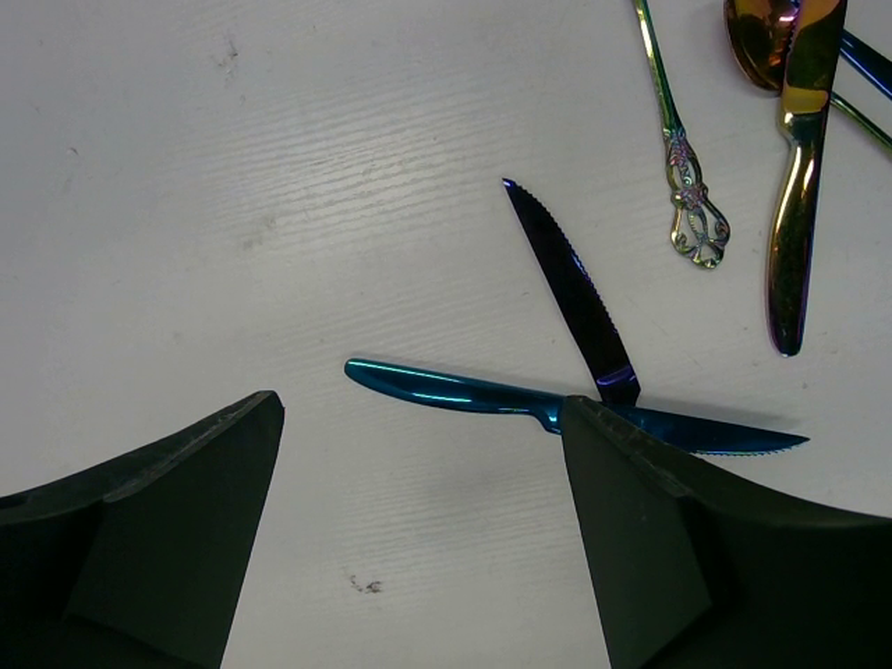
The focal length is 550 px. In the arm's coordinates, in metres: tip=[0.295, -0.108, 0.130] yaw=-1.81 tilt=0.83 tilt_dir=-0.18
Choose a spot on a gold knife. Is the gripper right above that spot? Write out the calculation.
Gold knife: at (813, 56)
Where the gripper would land: (444, 364)
Gap right in the image ≈ 0.158 m
Gap up in the image ≈ 0.135 m
Image right, in the arm's axes = (cos(yaw), sin(yaw)) = (cos(-1.81), sin(-1.81)) = (-0.237, -0.972)
Image up, in the arm's axes = (-sin(yaw), cos(yaw)) = (0.972, -0.237)
Move = gap right × image right + gap up × image up = 0.158 × (-0.237, -0.972) + 0.135 × (0.972, -0.237) = (0.094, -0.186) m
Target = tip + move = (0.295, -0.108) + (0.094, -0.186) = (0.389, -0.294) m
Length of the move = √(0.094² + (-0.186)²) = 0.208 m
Lined up (within 0.02 m)? 0.208 ≥ 0.02, so no
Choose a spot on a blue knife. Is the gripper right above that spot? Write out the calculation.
Blue knife: at (420, 386)
Where the gripper would land: (444, 364)
Gap right in the image ≈ -0.012 m
Gap up in the image ≈ -0.011 m
Image right, in the arm's axes = (cos(yaw), sin(yaw)) = (cos(-1.81), sin(-1.81)) = (-0.237, -0.972)
Image up, in the arm's axes = (-sin(yaw), cos(yaw)) = (0.972, -0.237)
Move = gap right × image right + gap up × image up = -0.012 × (-0.237, -0.972) + (-0.011) × (0.972, -0.237) = (-0.008, 0.014) m
Target = tip + move = (0.295, -0.108) + (-0.008, 0.014) = (0.287, -0.094) m
Length of the move = √((-0.008)² + 0.014²) = 0.016 m
Lined up (within 0.02 m)? 0.016 < 0.02, so yes
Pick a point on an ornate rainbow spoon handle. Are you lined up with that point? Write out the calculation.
Ornate rainbow spoon handle: at (701, 230)
Where the gripper would land: (444, 364)
Gap right in the image ≈ 0.118 m
Gap up in the image ≈ 0.063 m
Image right, in the arm's axes = (cos(yaw), sin(yaw)) = (cos(-1.81), sin(-1.81)) = (-0.237, -0.972)
Image up, in the arm's axes = (-sin(yaw), cos(yaw)) = (0.972, -0.237)
Move = gap right × image right + gap up × image up = 0.118 × (-0.237, -0.972) + 0.063 × (0.972, -0.237) = (0.033, -0.130) m
Target = tip + move = (0.295, -0.108) + (0.033, -0.130) = (0.328, -0.238) m
Length of the move = √(0.033² + (-0.130)²) = 0.134 m
Lined up (within 0.02 m)? 0.134 ≥ 0.02, so no
